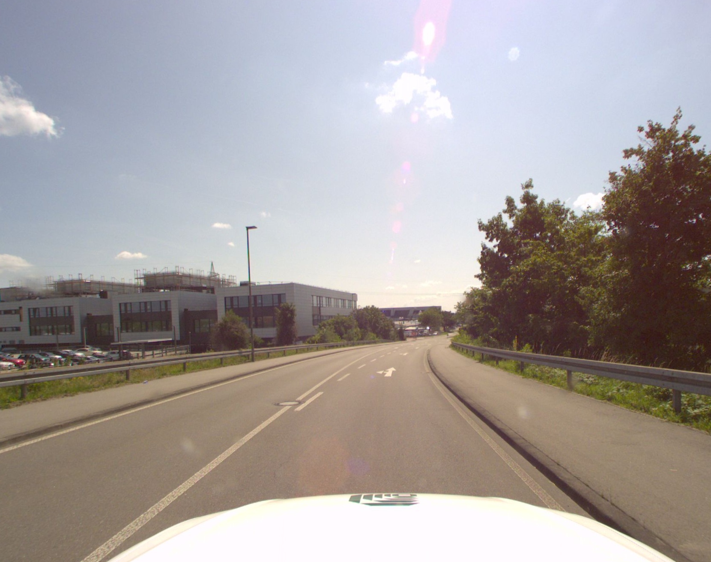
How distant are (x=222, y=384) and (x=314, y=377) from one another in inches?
132

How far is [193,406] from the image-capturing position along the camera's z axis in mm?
9241

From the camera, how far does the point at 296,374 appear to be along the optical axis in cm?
1713

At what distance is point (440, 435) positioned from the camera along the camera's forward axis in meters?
6.08

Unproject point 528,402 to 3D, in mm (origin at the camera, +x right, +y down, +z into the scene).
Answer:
(3552, 2449, 8070)

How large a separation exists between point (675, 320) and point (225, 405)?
1122 cm

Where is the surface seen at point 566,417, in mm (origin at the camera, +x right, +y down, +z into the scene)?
(3432, 2190, 6340)

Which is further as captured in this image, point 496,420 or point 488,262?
point 488,262

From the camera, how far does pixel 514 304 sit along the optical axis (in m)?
26.8

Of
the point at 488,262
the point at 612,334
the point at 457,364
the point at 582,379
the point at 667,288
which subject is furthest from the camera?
the point at 488,262

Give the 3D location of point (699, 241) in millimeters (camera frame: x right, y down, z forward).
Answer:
(8951, -990, 10554)

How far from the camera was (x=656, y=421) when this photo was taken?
5.68 meters

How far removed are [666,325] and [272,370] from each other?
1528 cm

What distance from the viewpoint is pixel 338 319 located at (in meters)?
69.6

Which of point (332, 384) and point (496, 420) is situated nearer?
point (496, 420)

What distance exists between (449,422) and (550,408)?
1939mm

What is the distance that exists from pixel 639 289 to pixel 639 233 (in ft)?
4.93

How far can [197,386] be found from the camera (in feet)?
40.7

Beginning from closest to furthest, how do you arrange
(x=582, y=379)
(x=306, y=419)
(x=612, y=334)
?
(x=306, y=419) → (x=582, y=379) → (x=612, y=334)

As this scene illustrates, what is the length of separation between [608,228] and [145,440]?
40.2 feet

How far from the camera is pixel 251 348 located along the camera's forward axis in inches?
1146

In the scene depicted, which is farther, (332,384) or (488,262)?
(488,262)

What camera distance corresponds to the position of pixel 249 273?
25645 mm
